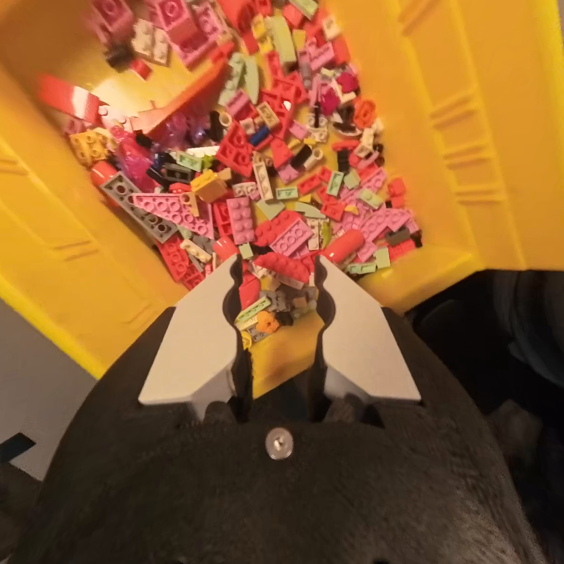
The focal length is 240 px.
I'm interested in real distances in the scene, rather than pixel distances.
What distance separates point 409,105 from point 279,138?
79 millimetres

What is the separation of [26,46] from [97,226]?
114 mm

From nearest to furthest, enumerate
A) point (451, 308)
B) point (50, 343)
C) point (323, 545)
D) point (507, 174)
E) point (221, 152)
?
point (323, 545) → point (507, 174) → point (221, 152) → point (50, 343) → point (451, 308)

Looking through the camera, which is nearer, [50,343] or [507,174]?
[507,174]

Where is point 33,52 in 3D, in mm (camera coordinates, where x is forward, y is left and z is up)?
(141, 149, 137)

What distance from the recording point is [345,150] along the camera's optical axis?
169mm

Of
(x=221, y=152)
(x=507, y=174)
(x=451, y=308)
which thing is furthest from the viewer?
(x=451, y=308)

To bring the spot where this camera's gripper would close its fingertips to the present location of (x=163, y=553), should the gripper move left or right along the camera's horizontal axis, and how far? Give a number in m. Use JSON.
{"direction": "left", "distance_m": 0.019}

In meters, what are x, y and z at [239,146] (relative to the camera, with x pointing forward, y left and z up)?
(0.155, 0.028, 0.089)

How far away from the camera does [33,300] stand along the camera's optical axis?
0.09 m

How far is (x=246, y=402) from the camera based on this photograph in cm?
17.3

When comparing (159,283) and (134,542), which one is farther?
(159,283)

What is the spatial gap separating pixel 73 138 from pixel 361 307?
0.20 meters

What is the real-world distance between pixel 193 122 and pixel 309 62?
8.3 centimetres

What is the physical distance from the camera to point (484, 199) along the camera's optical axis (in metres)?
0.13

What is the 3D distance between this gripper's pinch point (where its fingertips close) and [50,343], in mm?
216

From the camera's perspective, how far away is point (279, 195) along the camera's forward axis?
0.578 feet

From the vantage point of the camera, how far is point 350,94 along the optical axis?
0.15 meters

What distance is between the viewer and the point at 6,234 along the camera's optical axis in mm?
96

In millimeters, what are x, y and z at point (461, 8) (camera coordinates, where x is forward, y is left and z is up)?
(92, -70, 107)

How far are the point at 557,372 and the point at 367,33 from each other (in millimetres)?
401

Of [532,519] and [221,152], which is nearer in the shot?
[221,152]

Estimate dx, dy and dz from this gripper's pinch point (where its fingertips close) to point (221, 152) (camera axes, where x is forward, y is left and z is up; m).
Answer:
(0.001, 0.039, 0.069)

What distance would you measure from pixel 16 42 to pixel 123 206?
4.21 inches

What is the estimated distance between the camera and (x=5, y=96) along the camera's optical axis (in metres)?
0.13

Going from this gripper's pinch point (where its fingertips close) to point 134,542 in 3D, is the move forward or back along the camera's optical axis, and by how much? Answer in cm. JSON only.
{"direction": "back", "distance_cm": 11.4}

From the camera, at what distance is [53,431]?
232mm
